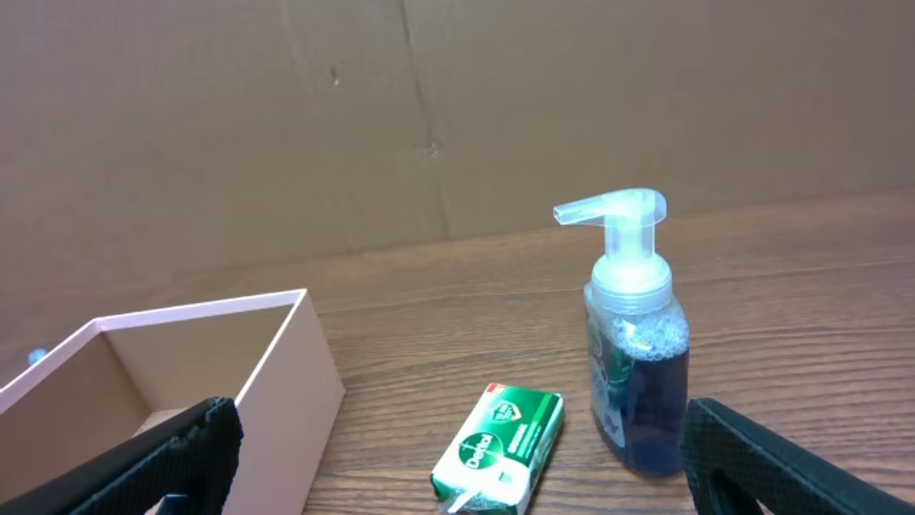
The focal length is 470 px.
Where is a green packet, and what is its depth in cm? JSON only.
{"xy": [491, 465], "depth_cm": 27.3}
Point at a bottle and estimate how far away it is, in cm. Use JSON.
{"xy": [636, 319], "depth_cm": 23.5}
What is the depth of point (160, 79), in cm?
58.6
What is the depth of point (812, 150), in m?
0.531
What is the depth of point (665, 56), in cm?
50.8
